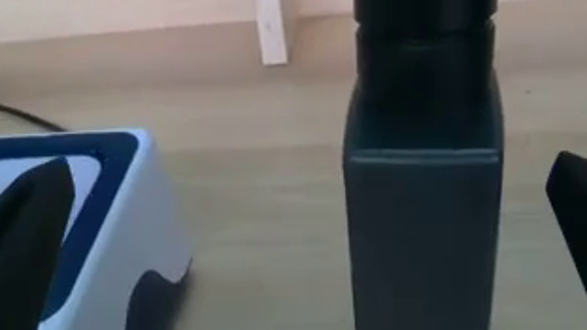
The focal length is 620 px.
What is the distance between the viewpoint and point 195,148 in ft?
1.149

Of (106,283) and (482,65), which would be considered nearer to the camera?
(482,65)

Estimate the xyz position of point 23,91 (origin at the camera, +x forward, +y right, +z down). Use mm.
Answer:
(454, -203, -55)

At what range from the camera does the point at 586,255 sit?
11.1 centimetres

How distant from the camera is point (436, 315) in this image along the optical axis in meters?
0.152

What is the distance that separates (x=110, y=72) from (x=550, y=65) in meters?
0.301

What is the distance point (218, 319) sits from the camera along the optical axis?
9.37 inches

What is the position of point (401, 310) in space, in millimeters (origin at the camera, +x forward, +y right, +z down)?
(153, 27, 36)

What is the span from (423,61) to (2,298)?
0.307ft

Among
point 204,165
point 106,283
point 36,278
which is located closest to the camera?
point 36,278

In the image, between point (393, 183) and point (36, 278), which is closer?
point (36, 278)

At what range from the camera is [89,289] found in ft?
0.571

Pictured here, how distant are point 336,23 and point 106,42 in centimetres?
19.1

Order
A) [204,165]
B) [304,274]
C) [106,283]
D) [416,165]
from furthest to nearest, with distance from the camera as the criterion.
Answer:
[204,165]
[304,274]
[106,283]
[416,165]

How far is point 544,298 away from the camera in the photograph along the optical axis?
22.8 cm

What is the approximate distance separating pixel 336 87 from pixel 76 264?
0.805 ft

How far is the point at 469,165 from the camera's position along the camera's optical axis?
0.129 metres

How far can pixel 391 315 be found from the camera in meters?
0.154

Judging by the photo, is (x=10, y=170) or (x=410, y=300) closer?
(x=410, y=300)

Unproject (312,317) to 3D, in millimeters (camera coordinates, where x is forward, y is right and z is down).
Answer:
(233, 7, 59)

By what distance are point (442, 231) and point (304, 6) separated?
401 millimetres

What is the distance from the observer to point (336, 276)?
0.250 metres
